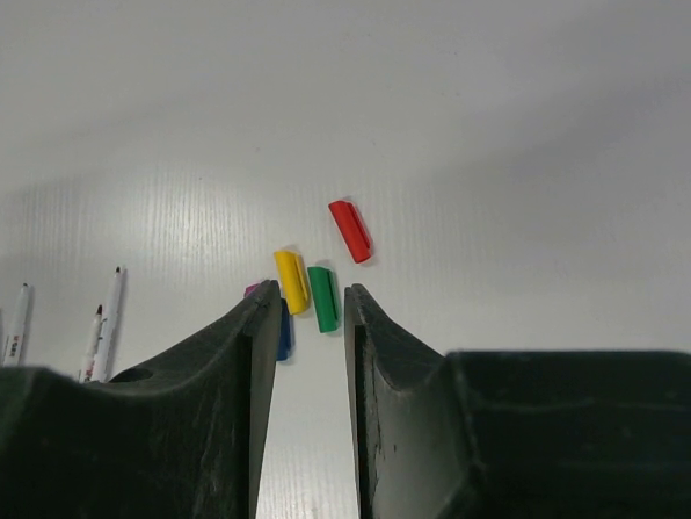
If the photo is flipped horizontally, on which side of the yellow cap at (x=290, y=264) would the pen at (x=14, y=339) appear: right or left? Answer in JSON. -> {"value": "right"}
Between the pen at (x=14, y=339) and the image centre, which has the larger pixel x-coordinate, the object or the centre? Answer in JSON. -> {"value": "the centre"}
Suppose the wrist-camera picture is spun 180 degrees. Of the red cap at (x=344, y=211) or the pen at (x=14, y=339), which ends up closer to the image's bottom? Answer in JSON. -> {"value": "the red cap"}
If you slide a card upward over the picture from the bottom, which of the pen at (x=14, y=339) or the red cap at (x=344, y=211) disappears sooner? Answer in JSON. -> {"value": "the pen"}
